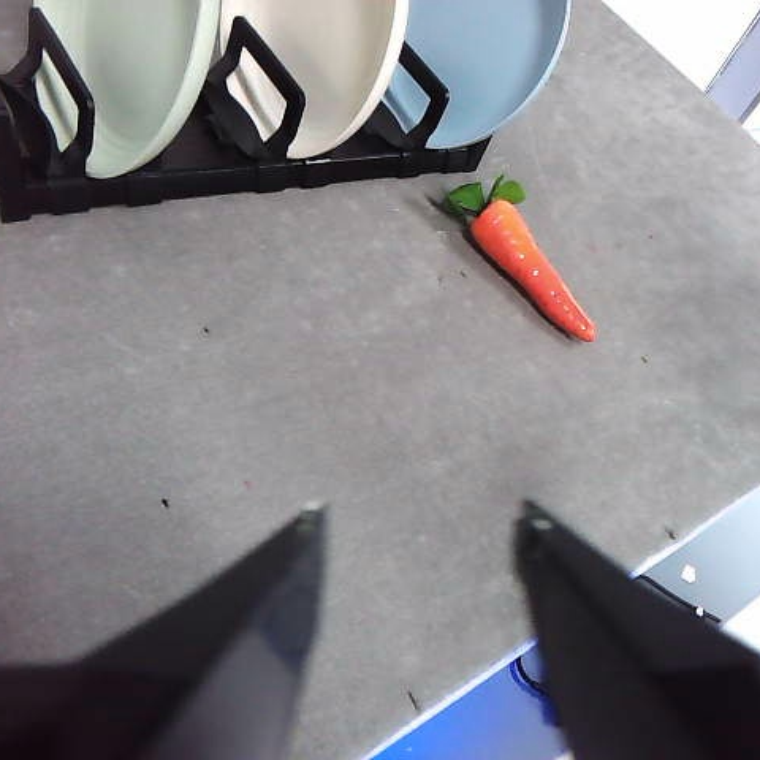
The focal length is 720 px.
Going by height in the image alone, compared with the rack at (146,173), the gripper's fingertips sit lower.
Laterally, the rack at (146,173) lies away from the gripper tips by 0.19 meters to the left.
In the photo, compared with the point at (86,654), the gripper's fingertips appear higher.
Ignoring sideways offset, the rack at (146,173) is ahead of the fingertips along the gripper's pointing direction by 0.39 meters.
